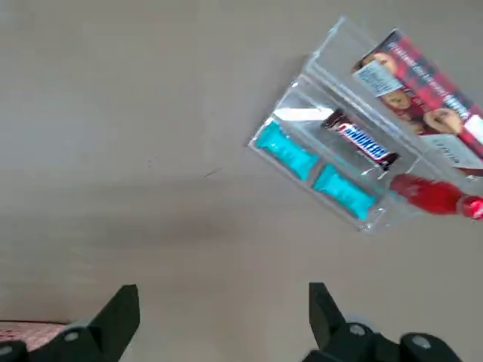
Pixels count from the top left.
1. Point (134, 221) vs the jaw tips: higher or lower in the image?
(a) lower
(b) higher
(b)
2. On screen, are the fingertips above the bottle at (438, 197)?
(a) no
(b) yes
(a)
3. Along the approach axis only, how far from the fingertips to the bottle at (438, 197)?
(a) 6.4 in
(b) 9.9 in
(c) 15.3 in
(b)
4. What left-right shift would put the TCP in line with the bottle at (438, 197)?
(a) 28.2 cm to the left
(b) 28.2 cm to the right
(b)
